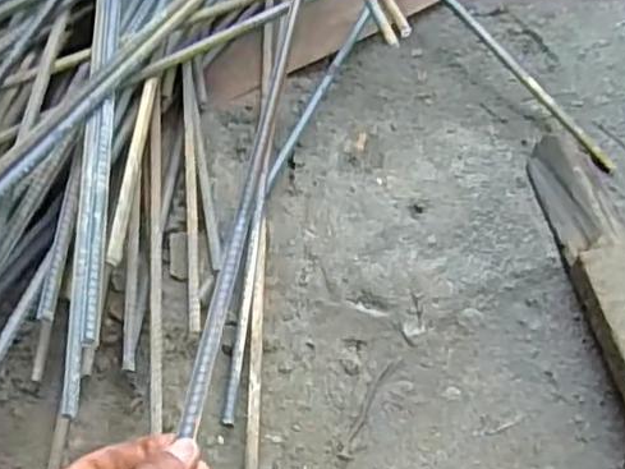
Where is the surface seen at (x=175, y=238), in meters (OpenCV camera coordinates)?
(-0.130, 0.004, 0.711)

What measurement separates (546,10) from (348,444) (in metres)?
0.579

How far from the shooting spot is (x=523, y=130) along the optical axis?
0.790 meters

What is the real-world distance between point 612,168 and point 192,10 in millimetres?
442

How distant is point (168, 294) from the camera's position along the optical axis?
0.689m

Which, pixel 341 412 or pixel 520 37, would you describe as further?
pixel 520 37

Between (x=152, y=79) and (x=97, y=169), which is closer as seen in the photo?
(x=97, y=169)

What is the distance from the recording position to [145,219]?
2.212ft

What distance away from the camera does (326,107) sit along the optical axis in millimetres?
805

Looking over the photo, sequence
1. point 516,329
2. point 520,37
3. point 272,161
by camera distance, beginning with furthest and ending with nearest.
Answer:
point 520,37 > point 272,161 > point 516,329

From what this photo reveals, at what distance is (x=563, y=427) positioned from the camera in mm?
614

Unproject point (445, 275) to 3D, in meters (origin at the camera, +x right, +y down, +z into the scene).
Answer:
(0.122, 0.038, 0.677)

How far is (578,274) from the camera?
65.9 cm

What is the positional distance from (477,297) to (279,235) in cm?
19.4

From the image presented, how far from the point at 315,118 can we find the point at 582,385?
1.244 ft

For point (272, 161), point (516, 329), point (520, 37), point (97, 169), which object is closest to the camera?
point (97, 169)

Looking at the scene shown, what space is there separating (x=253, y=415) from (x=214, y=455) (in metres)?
0.051

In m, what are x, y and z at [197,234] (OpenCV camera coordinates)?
(-0.105, 0.001, 0.680)

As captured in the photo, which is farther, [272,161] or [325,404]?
[272,161]

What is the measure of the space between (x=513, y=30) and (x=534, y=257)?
324mm

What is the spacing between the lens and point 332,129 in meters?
0.787

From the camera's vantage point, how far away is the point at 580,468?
1.953 ft

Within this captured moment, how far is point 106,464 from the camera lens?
424 mm
